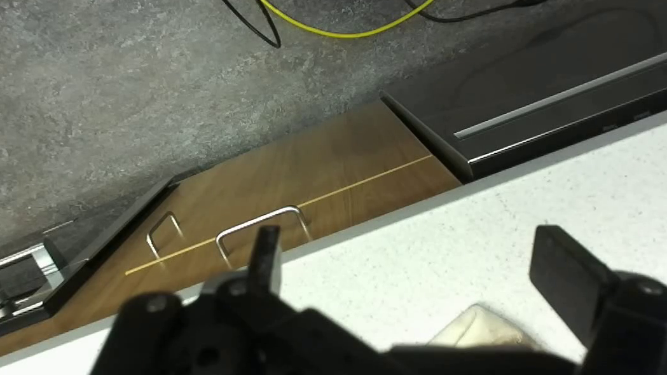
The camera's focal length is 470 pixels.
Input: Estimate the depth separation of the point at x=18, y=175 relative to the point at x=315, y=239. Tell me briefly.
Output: Depth difference is 85.0 cm.
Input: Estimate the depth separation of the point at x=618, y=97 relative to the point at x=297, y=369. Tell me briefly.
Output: Depth difference is 38.2 cm.
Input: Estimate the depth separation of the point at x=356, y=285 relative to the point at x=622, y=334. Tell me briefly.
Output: Depth difference is 34.3 cm.
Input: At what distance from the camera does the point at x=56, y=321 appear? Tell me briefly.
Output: The point at x=56, y=321 sits about 58.2 cm away.
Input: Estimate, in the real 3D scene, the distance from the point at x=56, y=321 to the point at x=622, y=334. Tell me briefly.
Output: Best guess: 65.3 cm.
